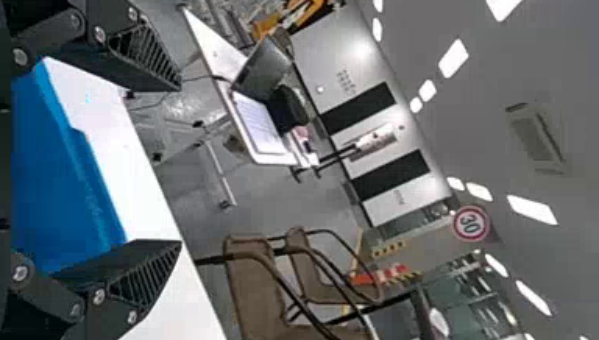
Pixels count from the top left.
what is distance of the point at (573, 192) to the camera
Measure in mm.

3566 mm

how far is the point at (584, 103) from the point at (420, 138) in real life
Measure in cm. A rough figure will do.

590 cm

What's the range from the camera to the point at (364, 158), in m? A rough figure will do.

8.83 m

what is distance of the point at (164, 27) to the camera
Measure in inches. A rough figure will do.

108 in

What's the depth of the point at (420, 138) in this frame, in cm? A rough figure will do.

862 cm

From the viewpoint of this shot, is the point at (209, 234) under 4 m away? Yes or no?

yes

